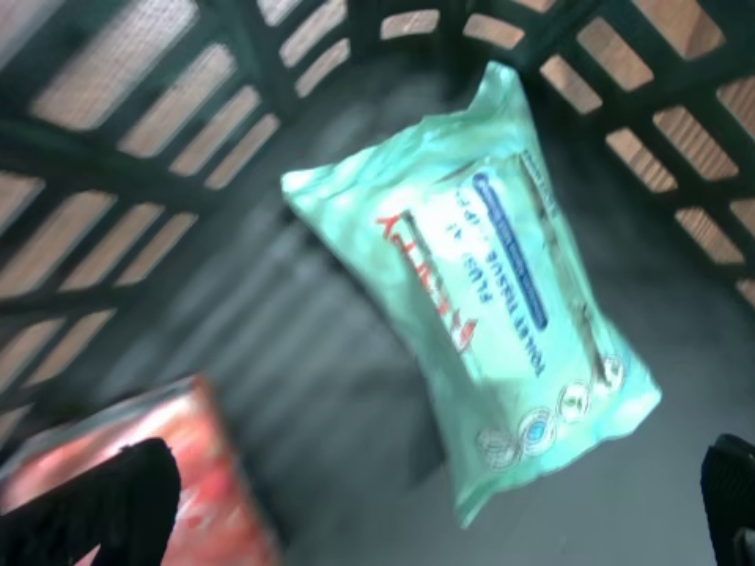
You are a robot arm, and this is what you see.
1. Does moving the red packet at [222, 535] to the image centre require decreasing its x-coordinate?
No
2. Counting pixel columns from the left edge, does the red packet at [222, 535] come after the middle column?
No
